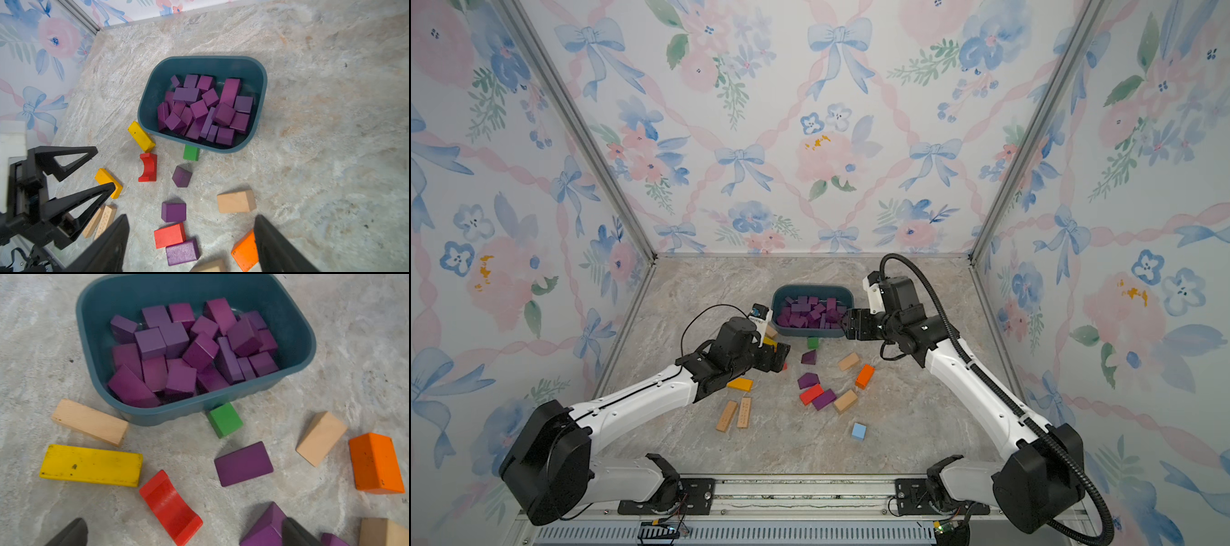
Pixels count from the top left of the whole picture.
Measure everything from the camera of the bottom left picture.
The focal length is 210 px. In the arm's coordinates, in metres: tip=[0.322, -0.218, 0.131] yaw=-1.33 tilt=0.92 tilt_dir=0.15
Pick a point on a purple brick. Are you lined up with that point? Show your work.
Purple brick: pixel (261, 540)
Going straight down, the gripper lands at: (171, 519)
Offset right in the picture ≈ 0.084 m
Offset up in the picture ≈ -0.015 m
Picture right, in the arm's axes = (cos(yaw), sin(yaw)) = (cos(-1.33), sin(-1.33)) = (0.238, -0.971)
Picture up, in the arm's axes = (-sin(yaw), cos(yaw)) = (0.971, 0.238)
Move = offset right × picture right + offset up × picture up = 0.084 × (0.238, -0.971) + (-0.015) × (0.971, 0.238) = (0.005, -0.085) m
Target = tip + move = (0.322, -0.218) + (0.005, -0.085) = (0.327, -0.303) m
Length of the move = √(0.005² + (-0.085)²) = 0.085 m
Lined up (within 0.02 m)? 0.085 ≥ 0.02, so no
